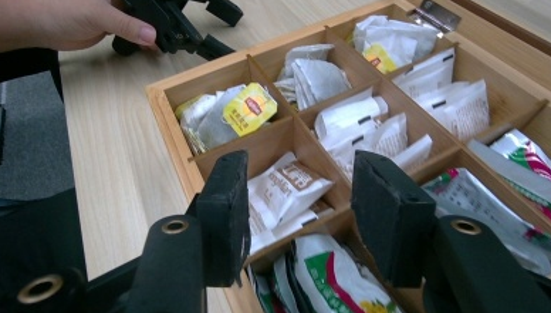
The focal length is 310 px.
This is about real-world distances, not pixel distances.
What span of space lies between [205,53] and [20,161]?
120.1 cm

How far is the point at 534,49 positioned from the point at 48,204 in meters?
0.459

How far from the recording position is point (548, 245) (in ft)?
0.463

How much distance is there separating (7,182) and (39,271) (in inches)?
42.61

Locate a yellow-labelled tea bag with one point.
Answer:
(247, 110)

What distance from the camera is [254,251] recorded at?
14.7cm

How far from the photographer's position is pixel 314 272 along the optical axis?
141 mm

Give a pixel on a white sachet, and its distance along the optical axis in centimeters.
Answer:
(281, 189), 18.9 centimeters

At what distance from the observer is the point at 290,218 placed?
6.96 inches

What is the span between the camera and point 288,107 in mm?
198

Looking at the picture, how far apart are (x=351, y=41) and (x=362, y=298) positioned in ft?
0.664

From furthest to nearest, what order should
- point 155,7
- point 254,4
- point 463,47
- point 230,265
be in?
point 254,4
point 155,7
point 463,47
point 230,265

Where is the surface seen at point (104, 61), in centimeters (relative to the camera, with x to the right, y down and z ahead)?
(-20.3, -11.2, 36.1)

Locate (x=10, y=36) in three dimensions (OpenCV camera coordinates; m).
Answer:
(-0.239, -0.108, 0.273)

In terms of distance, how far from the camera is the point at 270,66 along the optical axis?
24.7cm

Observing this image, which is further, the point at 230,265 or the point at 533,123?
the point at 533,123

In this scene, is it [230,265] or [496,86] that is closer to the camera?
[230,265]

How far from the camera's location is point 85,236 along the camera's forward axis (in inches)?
9.35

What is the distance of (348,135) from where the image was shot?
19.5 cm
